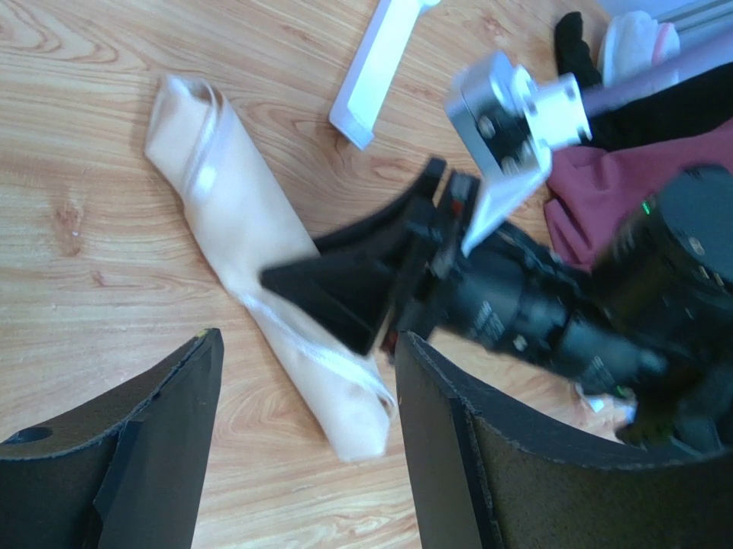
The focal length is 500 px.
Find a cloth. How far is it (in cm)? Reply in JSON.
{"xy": [200, 149], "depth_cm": 26.8}
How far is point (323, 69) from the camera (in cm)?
37.3
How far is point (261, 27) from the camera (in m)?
0.339
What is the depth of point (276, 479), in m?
0.331
